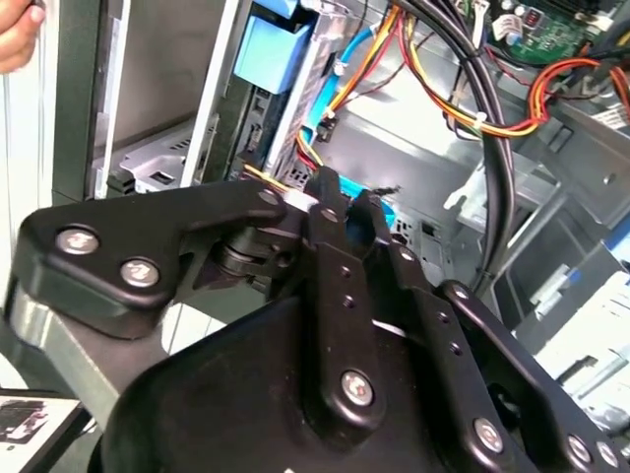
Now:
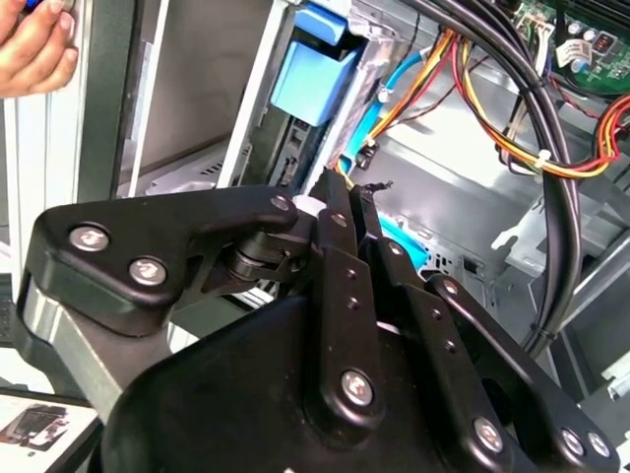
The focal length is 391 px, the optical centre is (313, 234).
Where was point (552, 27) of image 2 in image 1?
[487, 3]
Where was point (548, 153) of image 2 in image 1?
[484, 115]
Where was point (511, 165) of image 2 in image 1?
[457, 130]
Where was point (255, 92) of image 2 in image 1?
[219, 64]
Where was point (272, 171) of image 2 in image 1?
[239, 138]
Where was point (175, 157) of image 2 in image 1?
[145, 133]
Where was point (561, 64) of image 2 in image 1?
[497, 37]
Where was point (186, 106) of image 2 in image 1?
[153, 84]
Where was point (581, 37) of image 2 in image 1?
[513, 13]
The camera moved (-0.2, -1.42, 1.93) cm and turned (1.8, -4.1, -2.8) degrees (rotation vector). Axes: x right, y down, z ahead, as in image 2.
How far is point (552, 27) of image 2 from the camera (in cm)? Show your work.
In image 1: (487, 3)
Lens distortion: small
Without the rotation = (487, 3) rotated by (-1.8, 4.1, 2.8) degrees = (529, 21)
Disparity in x = 529 - 552 = -23 px
Pixels from centre = 529 - 313 = 216 px
Depth = (focal length * move right - pixels from centre * move ahead) / disparity = (391 * (-0.2) - 216 * 1.93) / (-23) = (-78.2 - 416.88) / (-23) = -495.08 / (-23) = 21.5 cm
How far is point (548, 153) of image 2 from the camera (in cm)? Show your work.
In image 1: (484, 115)
Lens distortion: small
Without the rotation = (484, 115) rotated by (-1.8, 4.1, 2.8) degrees = (522, 134)
Disparity in x = 522 - 548 = -26 px
Pixels from centre = 522 - 313 = 209 px
Depth = (focal length * move right - pixels from centre * move ahead) / disparity = (391 * (-0.2) - 209 * 1.93) / (-26) = (-78.2 - 403.37) / (-26) = -481.57 / (-26) = 18.5 cm
